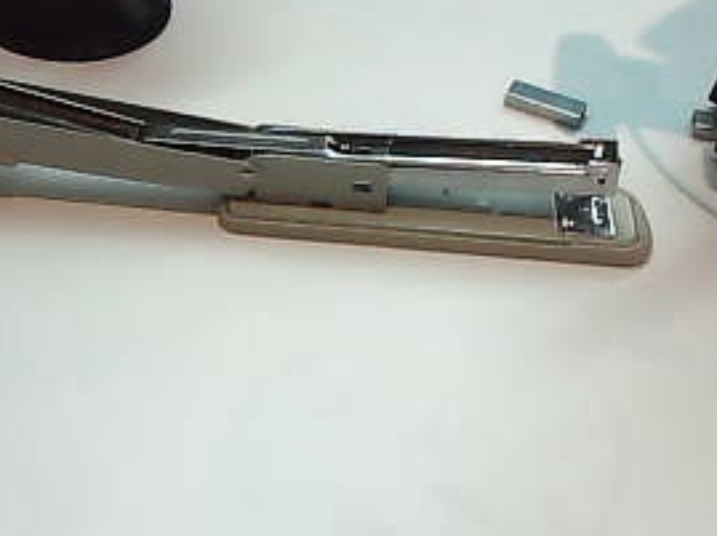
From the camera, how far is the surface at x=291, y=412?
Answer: I'd estimate 383 mm.
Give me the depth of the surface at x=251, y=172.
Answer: It's about 435 mm away.
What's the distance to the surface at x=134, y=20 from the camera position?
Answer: I'd say 518 mm.
